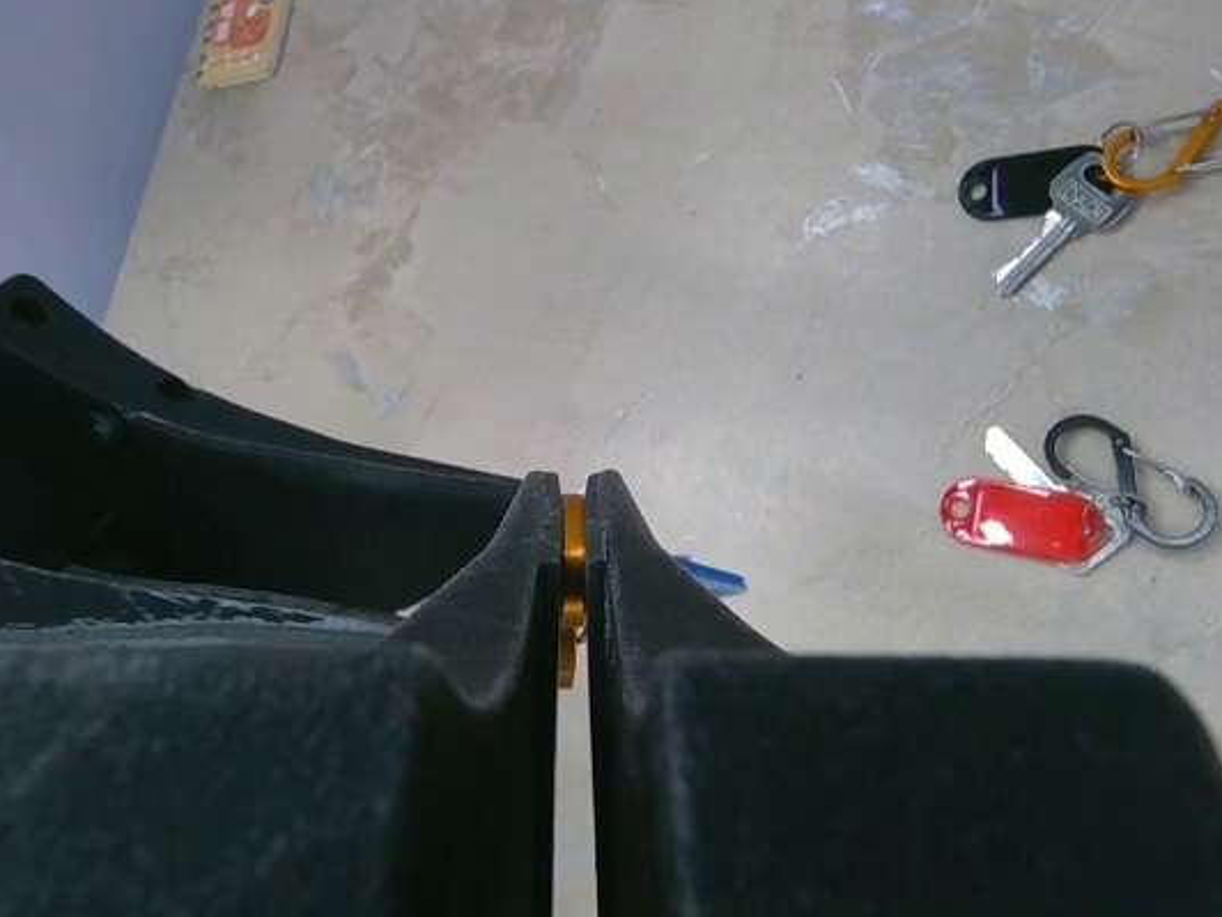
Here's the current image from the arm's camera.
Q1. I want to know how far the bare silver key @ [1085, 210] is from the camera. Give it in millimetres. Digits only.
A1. 292

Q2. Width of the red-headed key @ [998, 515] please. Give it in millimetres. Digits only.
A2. 21

